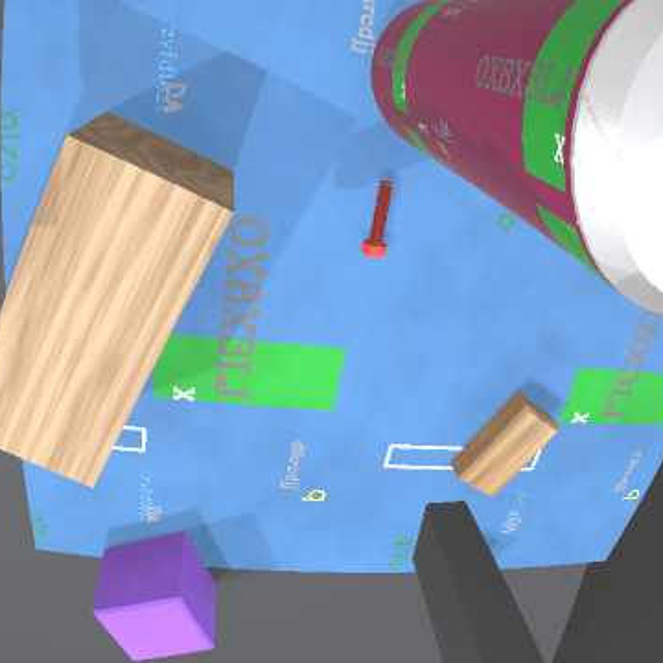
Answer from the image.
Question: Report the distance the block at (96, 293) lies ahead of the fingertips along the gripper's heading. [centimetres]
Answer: The gripper's remaining advance to be level with the block at (96, 293) is 7.0 cm.

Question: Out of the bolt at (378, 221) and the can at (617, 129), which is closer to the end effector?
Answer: Of the can at (617, 129) and the bolt at (378, 221), the fingertips are closer to the can.

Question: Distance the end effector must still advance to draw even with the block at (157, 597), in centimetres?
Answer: Along where the gripper points, the separation between its tips and the block at (157, 597) is 8.6 cm.

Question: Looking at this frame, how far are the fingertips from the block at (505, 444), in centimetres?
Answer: The block at (505, 444) lies roughly 17.7 cm from the fingertips.

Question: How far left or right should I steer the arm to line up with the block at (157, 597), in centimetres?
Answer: Seen from the wrist camera, the block at (157, 597) is offset from the fingertips by 2.4 cm to the left.

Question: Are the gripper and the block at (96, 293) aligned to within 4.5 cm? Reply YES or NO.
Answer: YES

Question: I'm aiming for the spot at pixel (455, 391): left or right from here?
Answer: To grasp the spot at pixel (455, 391), the jaws have to slide right.

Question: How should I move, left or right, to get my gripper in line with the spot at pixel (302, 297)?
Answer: The spot at pixel (302, 297) is positioned to the gripper's right.

